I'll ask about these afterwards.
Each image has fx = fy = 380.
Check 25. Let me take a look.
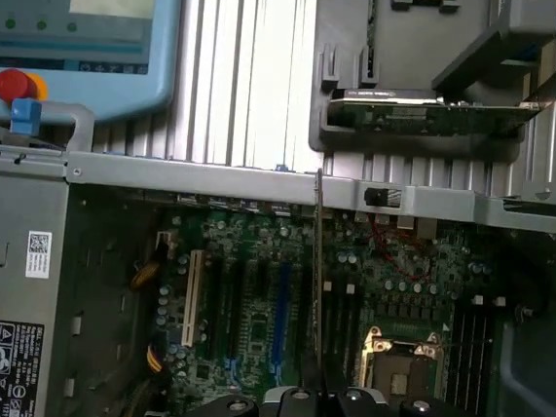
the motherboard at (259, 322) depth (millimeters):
356
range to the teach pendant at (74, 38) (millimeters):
356
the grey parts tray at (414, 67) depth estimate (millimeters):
373
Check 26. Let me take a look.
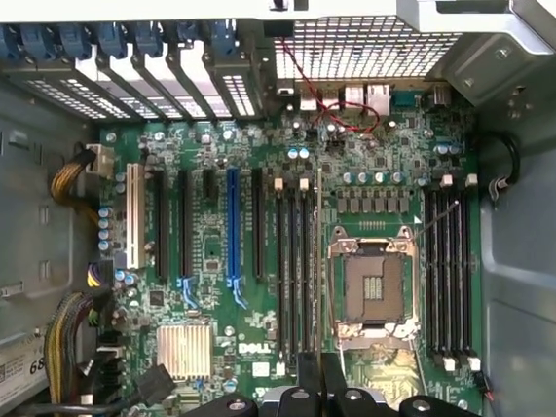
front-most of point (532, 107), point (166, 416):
point (532, 107)
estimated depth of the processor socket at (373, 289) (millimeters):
318
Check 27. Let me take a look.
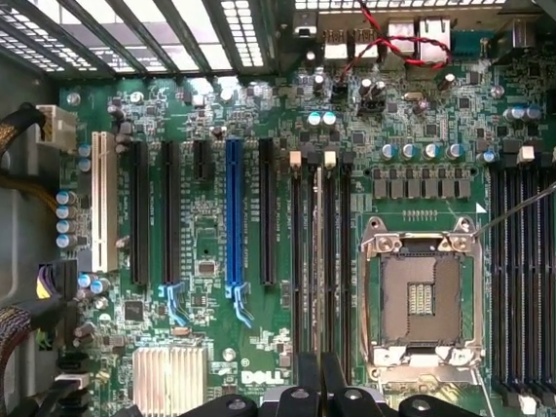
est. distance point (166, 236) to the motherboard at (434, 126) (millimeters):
182
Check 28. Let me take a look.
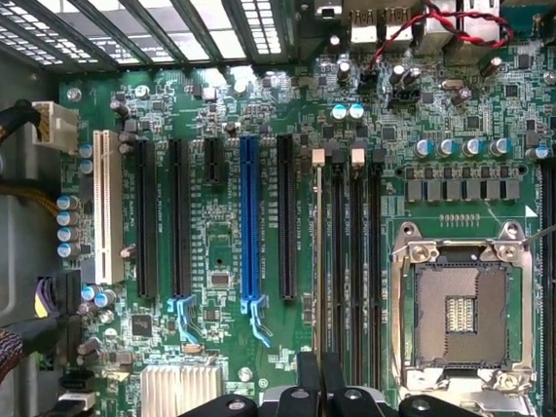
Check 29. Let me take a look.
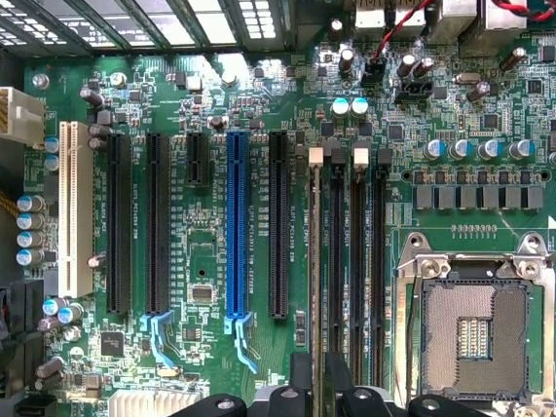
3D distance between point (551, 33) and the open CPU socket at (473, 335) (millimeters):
152
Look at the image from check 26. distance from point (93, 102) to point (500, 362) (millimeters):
365
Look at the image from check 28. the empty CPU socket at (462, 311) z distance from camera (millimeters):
207
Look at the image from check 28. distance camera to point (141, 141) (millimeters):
218
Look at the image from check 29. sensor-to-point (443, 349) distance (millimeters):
183
